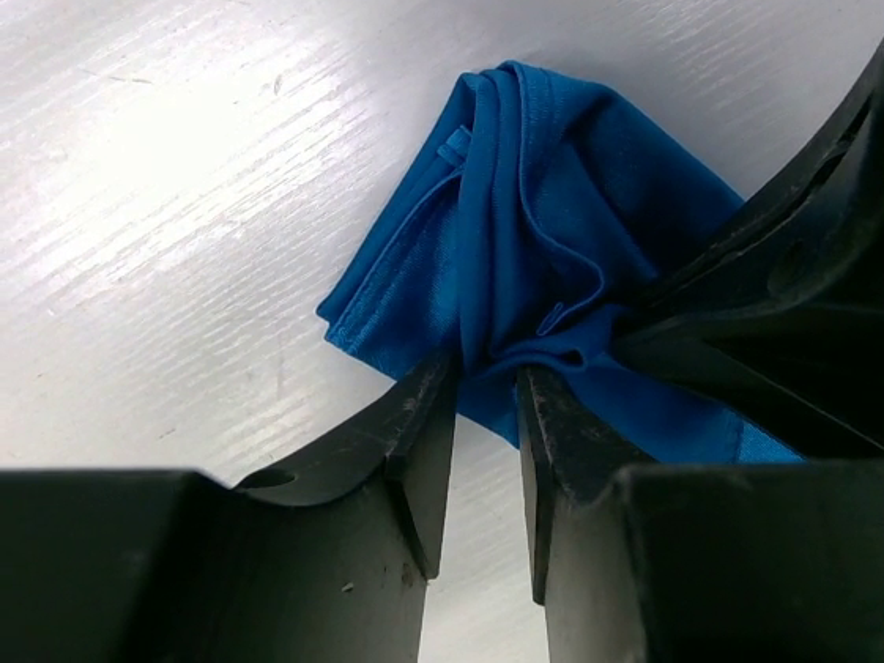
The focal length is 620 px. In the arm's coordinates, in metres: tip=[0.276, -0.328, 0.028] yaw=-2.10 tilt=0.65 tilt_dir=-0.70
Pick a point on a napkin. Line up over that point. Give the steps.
Napkin: at (520, 222)
Spot straight below the gripper: (484, 361)
Offset right in the picture: about 0.008 m
Offset up in the picture: about 0.035 m
Picture right, in the arm's axes = (cos(yaw), sin(yaw)) = (cos(-2.10), sin(-2.10)) = (-0.505, -0.863)
Picture up, in the arm's axes = (-sin(yaw), cos(yaw)) = (0.863, -0.505)
Move = offset right * picture right + offset up * picture up = 0.008 * (-0.505, -0.863) + 0.035 * (0.863, -0.505) = (0.026, -0.025) m
New position = tip + move = (0.276, -0.328) + (0.026, -0.025) = (0.302, -0.353) m
Length of the move = sqrt(0.026^2 + (-0.025)^2) = 0.036 m
Already lined up (within 0.02 m)? 0.036 >= 0.02, so no
